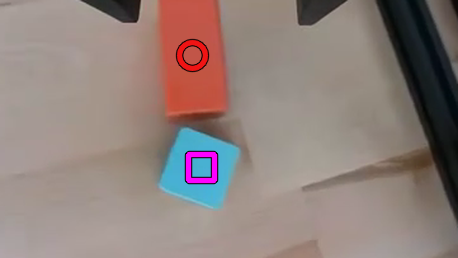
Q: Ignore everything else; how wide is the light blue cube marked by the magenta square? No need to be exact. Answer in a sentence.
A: To fit around the light blue cube marked by the magenta square, the fingers should spread 3 centimetres.
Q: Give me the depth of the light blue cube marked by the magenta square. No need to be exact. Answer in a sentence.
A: The photo places the light blue cube marked by the magenta square at a depth of 18 centimetres.
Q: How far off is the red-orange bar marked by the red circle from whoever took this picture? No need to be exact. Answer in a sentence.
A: Measured from the camera, the red-orange bar marked by the red circle is 20 centimetres away.
